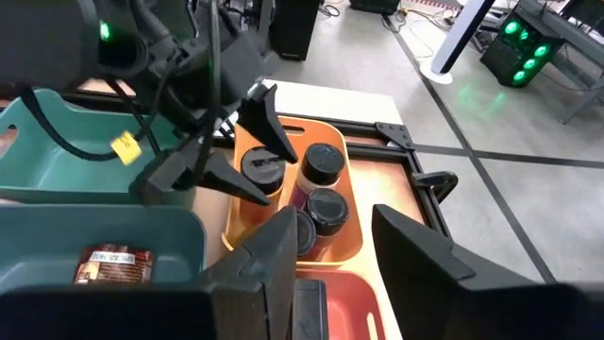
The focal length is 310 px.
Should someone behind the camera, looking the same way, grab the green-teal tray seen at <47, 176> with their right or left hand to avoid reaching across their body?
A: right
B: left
B
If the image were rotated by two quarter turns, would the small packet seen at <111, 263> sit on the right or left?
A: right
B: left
A
